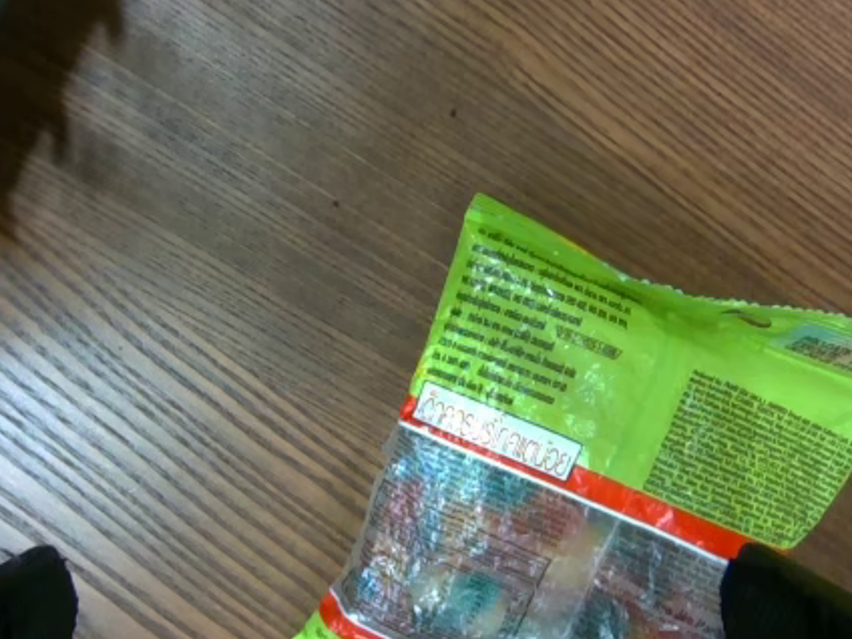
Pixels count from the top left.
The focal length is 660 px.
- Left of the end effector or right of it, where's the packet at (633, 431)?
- Right.
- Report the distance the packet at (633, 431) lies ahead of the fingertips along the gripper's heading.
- Approximately 88 millimetres.
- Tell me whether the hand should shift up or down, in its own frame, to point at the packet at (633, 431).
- Down.
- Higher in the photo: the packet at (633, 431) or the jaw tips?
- The packet at (633, 431).
